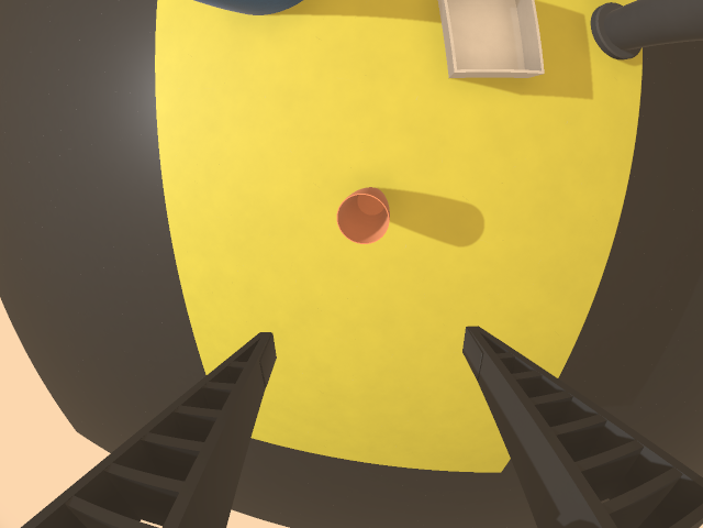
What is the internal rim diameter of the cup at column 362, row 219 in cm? Around 6.4 cm
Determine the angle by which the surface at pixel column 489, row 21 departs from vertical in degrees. Around 90 degrees
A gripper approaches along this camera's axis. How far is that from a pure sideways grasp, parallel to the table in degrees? Around 62 degrees
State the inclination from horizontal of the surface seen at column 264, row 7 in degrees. Around 85 degrees
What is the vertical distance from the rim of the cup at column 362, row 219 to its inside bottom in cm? Around 8.5 cm
